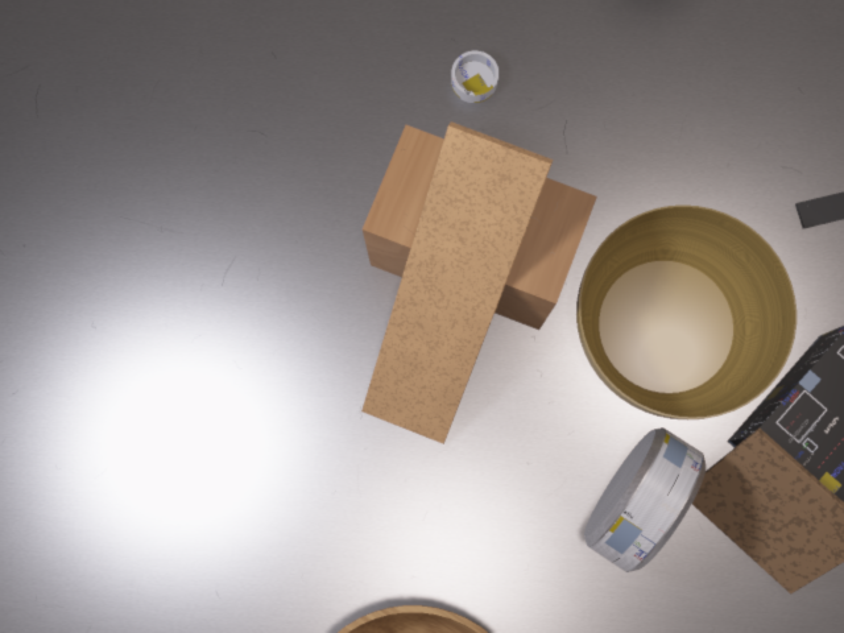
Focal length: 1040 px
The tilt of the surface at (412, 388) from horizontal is 47°.
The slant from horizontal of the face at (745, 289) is 59°.
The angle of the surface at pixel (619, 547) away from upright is 34°.
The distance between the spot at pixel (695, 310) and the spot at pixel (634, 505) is 15.9 cm.
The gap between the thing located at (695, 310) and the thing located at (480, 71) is 13.5 cm.
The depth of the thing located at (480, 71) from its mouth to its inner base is 1.2 cm.
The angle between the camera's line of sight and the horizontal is 80°.
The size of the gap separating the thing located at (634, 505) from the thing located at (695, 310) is 0.6 cm.
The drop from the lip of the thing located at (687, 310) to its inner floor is 5.7 cm.
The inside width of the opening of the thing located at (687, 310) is 12.9 cm.
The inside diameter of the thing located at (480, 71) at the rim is 2.7 cm.
